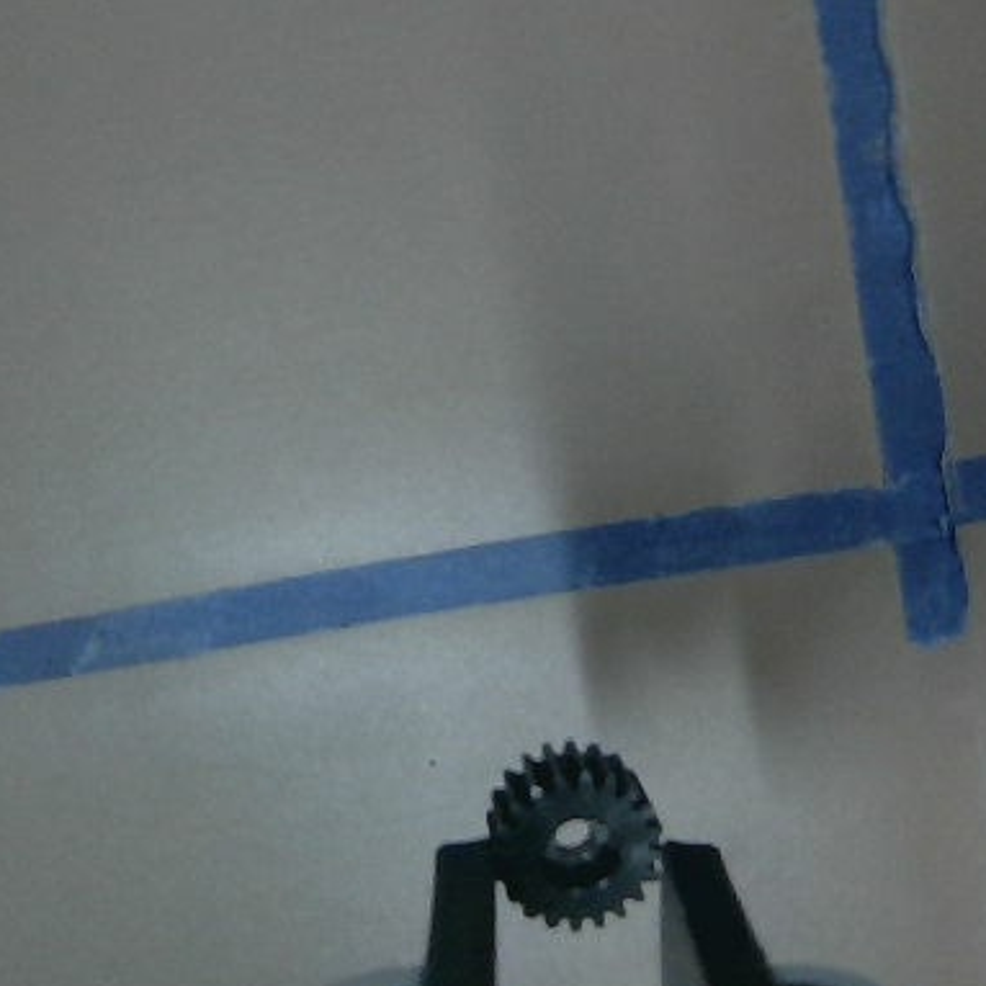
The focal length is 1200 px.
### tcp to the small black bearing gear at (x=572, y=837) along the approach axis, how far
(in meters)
0.010m

